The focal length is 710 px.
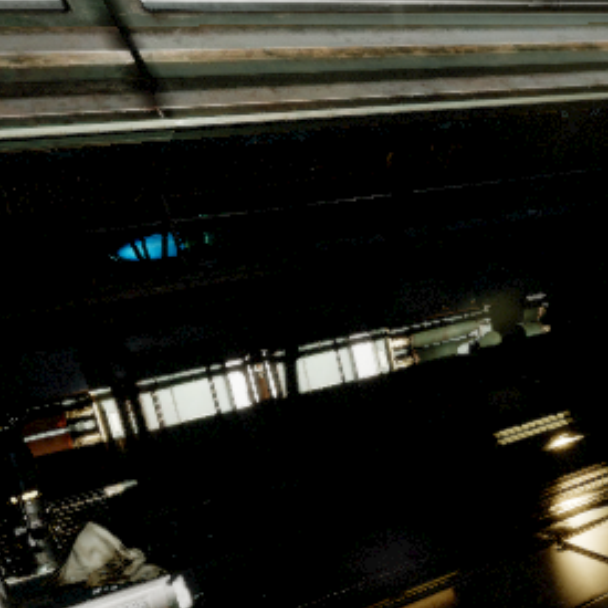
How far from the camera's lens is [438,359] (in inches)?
424

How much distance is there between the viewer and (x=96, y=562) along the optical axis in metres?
8.46

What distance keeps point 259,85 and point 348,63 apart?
0.99ft

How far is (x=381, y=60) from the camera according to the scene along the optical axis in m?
2.15

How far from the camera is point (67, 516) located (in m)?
9.21

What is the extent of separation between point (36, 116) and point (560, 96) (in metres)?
1.30

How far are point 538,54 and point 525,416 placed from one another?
27.5 ft

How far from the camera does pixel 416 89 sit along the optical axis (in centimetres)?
204

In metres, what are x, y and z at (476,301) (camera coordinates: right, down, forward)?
(2.81, -0.03, 11.25)

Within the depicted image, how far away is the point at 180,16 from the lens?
2.22m

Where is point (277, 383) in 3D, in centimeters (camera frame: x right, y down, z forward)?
(-31, 115, 1011)

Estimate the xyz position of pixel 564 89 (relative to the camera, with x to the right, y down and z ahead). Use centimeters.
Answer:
(79, -64, 214)

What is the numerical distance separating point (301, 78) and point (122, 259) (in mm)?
6791

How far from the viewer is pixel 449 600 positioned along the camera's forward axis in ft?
19.9

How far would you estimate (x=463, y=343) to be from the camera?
10.8m

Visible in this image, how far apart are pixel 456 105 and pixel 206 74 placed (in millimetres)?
631

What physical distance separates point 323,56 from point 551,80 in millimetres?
685

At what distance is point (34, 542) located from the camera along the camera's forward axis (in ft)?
24.7
